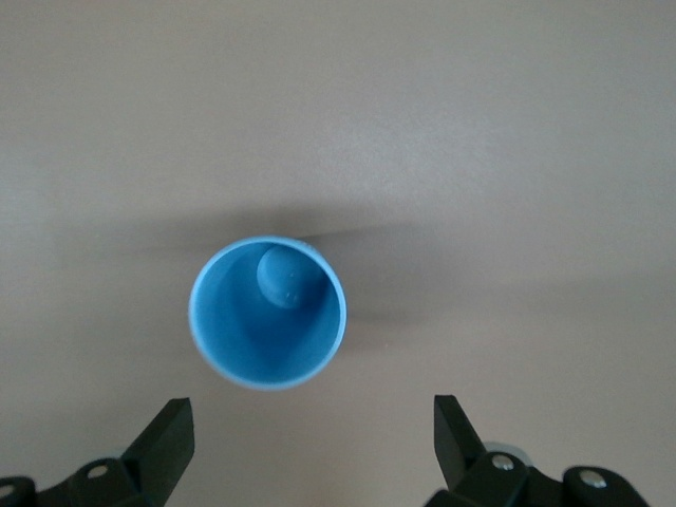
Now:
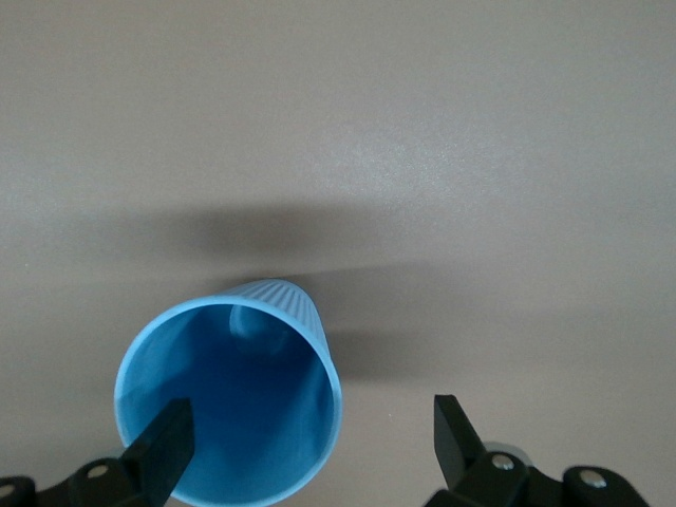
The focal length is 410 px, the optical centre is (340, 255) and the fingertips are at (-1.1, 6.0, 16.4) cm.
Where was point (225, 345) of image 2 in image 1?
[255, 295]
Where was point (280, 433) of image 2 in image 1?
[303, 346]
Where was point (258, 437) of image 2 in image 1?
[287, 350]
